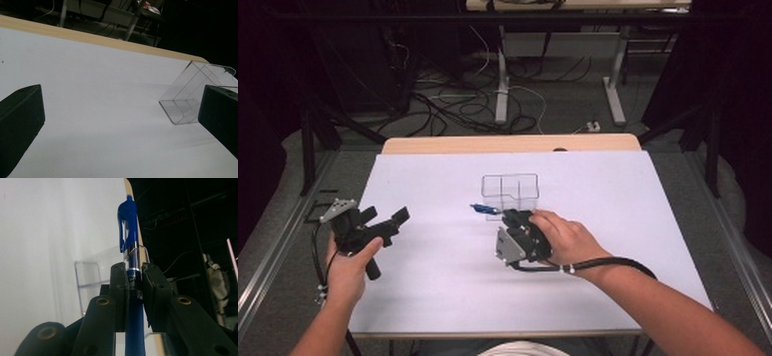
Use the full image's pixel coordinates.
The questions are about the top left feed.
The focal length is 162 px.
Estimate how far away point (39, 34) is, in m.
0.377
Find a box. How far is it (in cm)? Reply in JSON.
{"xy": [192, 92], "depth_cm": 25.8}
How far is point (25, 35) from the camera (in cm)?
32.4
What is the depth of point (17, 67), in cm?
25.6
